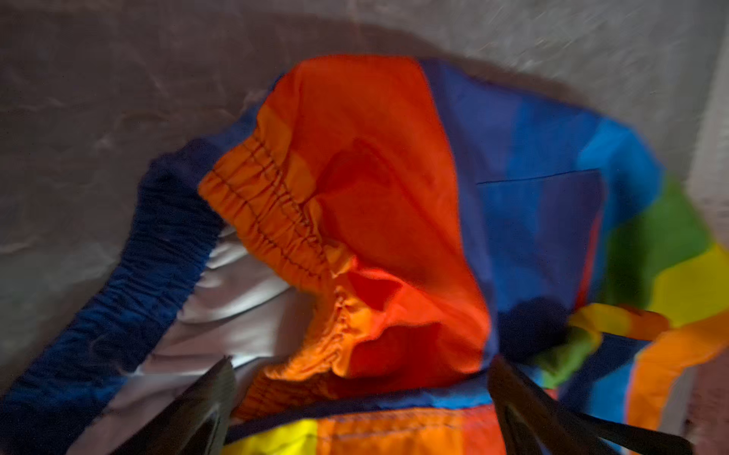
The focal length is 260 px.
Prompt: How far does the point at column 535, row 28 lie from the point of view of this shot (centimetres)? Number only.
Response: 15.9

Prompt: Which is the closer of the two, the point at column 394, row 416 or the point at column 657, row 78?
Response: point at column 394, row 416

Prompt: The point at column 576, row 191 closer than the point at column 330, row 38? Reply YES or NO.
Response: NO

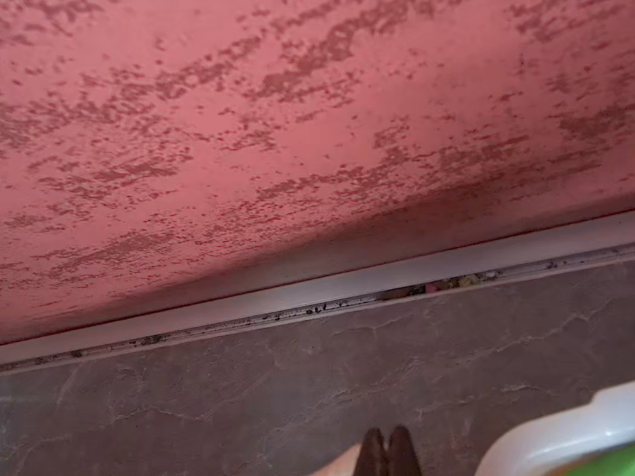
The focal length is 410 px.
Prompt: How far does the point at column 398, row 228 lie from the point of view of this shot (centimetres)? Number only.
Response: 25.8

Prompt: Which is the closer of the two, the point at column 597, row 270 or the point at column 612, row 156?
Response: point at column 612, row 156

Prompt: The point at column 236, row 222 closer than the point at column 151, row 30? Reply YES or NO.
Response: NO

